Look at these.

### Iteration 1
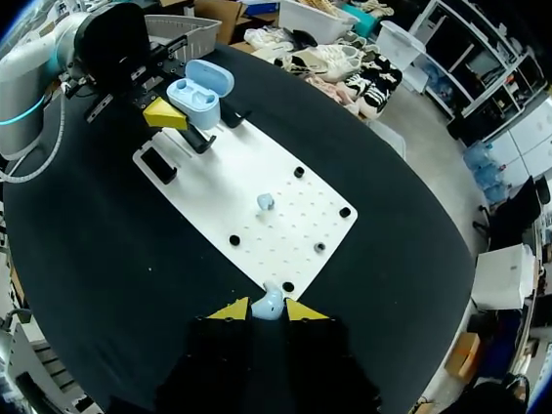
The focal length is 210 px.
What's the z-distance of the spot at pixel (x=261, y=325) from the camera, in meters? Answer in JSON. {"value_m": 0.214}
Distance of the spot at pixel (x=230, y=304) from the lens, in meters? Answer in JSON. {"value_m": 0.216}

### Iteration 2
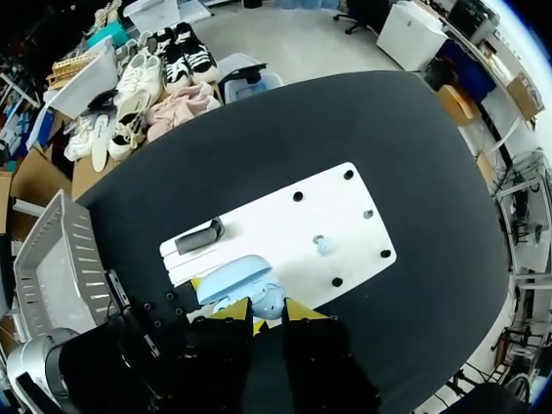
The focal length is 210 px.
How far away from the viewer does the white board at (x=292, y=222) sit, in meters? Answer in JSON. {"value_m": 0.261}
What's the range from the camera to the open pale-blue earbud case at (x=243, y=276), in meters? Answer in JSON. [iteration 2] {"value_m": 0.106}
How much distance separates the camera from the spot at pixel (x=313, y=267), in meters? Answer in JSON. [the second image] {"value_m": 0.248}

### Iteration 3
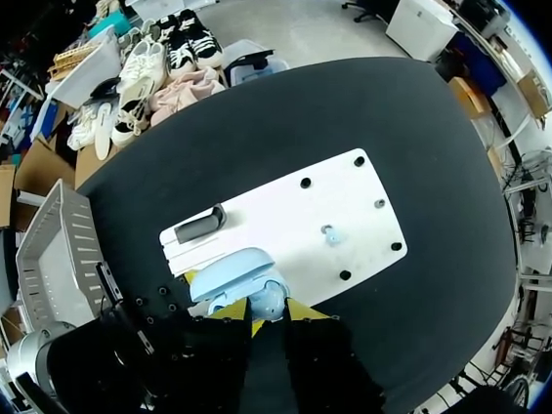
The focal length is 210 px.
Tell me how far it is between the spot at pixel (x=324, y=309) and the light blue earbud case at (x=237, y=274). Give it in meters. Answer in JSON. {"value_m": 0.187}

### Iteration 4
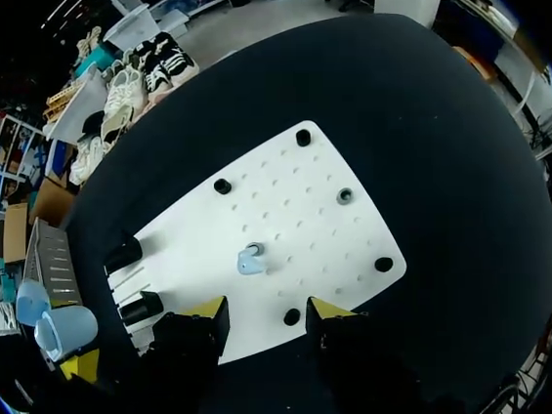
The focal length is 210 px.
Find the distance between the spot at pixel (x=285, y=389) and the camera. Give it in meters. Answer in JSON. {"value_m": 0.137}

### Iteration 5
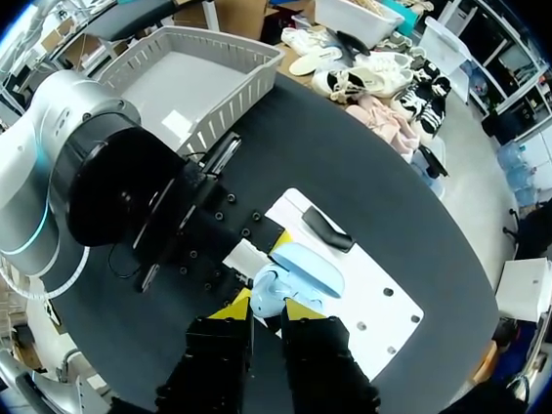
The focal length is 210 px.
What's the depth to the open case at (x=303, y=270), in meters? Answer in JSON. {"value_m": 0.112}
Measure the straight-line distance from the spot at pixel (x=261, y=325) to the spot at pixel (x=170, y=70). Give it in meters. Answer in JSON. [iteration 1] {"value_m": 0.289}
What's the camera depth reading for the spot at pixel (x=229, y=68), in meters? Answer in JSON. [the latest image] {"value_m": 0.335}
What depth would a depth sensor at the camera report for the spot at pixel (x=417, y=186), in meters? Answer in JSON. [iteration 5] {"value_m": 0.292}
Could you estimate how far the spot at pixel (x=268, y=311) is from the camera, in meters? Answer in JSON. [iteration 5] {"value_m": 0.115}
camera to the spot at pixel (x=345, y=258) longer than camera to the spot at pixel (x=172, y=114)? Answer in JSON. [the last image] {"value": false}
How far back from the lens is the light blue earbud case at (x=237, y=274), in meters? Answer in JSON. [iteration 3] {"value_m": 0.093}
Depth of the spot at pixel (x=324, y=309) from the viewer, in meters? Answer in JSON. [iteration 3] {"value_m": 0.232}
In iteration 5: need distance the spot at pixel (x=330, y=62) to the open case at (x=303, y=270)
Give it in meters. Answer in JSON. {"value_m": 0.766}
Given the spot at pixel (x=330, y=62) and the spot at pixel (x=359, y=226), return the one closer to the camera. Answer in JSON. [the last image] {"value": "spot at pixel (x=359, y=226)"}
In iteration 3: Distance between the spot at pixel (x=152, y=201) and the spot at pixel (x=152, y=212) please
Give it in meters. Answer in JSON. {"value_m": 0.016}
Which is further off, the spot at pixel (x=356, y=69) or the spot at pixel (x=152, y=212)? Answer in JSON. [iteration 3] {"value": "spot at pixel (x=356, y=69)"}
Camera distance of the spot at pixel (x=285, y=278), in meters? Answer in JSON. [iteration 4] {"value_m": 0.152}
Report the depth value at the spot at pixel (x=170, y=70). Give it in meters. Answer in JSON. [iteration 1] {"value_m": 0.142}
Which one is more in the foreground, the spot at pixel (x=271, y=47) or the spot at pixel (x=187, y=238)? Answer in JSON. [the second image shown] {"value": "spot at pixel (x=187, y=238)"}
